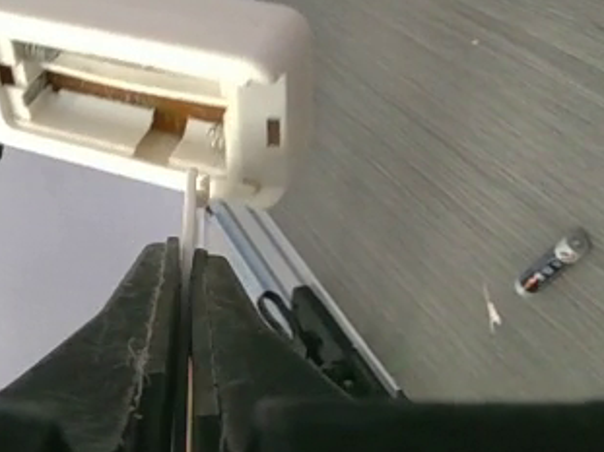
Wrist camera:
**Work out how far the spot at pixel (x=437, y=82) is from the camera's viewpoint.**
0.422 m

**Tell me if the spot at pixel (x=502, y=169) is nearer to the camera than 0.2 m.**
Nope

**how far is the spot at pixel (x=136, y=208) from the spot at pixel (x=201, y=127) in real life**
0.634 m

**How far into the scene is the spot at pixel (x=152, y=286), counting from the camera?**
0.119 m

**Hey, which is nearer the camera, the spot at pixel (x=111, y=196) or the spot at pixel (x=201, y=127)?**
The spot at pixel (x=201, y=127)

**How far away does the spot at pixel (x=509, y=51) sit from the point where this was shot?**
0.370 m

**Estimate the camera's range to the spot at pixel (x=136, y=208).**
0.779 m

